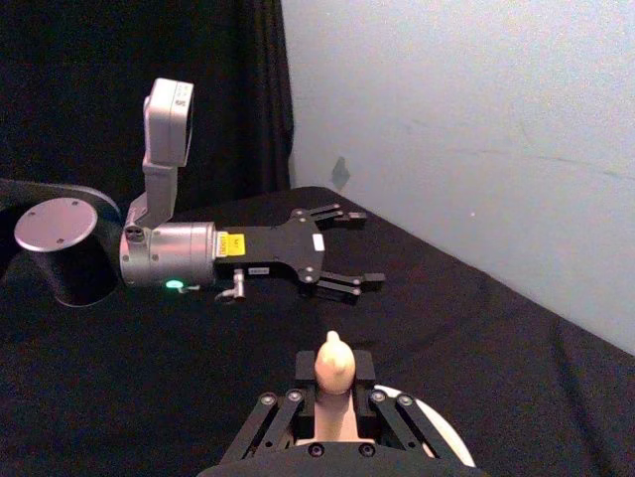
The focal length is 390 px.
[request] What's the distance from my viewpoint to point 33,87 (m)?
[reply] 0.724 m
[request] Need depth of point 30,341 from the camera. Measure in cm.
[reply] 43.7 cm
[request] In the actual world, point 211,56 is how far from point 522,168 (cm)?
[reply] 67.7 cm
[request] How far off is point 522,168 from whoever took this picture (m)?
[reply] 0.464 m
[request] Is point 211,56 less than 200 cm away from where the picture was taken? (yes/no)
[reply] yes
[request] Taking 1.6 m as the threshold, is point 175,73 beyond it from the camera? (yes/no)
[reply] no
